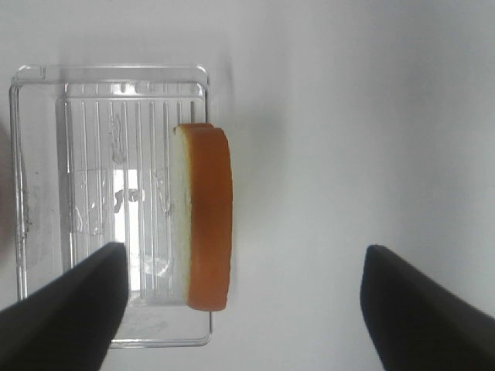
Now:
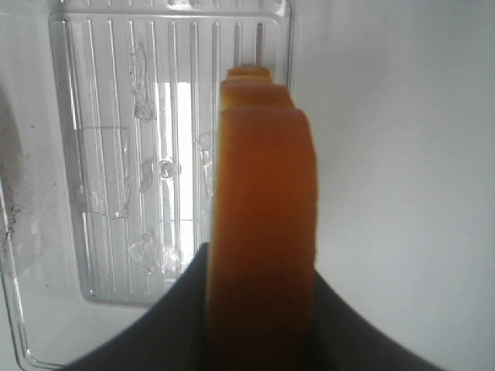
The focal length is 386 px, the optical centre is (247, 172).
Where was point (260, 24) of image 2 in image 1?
[192, 102]
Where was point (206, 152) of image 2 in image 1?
[160, 182]
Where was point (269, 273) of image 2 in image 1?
moved
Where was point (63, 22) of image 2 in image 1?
[65, 103]
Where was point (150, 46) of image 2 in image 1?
[123, 117]
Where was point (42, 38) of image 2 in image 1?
[50, 113]
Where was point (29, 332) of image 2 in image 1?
hidden
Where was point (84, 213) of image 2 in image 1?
[71, 233]
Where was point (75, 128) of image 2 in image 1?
[68, 172]
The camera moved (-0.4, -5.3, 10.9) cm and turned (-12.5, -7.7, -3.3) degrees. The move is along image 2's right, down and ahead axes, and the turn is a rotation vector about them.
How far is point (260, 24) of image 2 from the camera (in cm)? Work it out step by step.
In image 1: (192, 102)
Lens distortion: small
Without the rotation = (192, 102) rotated by (12.5, 7.7, 3.3) degrees = (249, 9)
Shift in y = 9 - 24 = -15 px
Pixels from centre = 9 - 172 = -163 px
Depth = (focal length * move down - pixels from centre * move ahead) / shift = (386 * (-5.3) - (-163) * 10.9) / (-15) = (-2045.8 - (-1776.7)) / (-15) = -269.1 / (-15) = 17.9 cm
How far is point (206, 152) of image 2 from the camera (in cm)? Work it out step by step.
In image 1: (160, 182)
Lens distortion: small
Without the rotation = (160, 182) rotated by (12.5, 7.7, 3.3) degrees = (214, 94)
Shift in y = 94 - 152 = -58 px
Pixels from centre = 94 - 172 = -78 px
Depth = (focal length * move down - pixels from centre * move ahead) / shift = (386 * (-5.3) - (-78) * 10.9) / (-58) = (-2045.8 - (-850.2)) / (-58) = -1195.6 / (-58) = 20.6 cm
